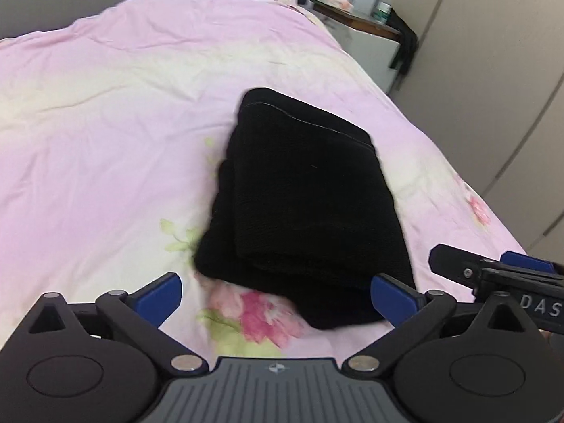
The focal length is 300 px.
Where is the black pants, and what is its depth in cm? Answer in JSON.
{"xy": [307, 209], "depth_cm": 28.6}
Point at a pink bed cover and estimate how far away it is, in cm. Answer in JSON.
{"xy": [73, 144], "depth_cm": 38.3}
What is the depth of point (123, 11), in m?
0.66
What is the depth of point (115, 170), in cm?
37.1
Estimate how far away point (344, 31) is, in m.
1.26
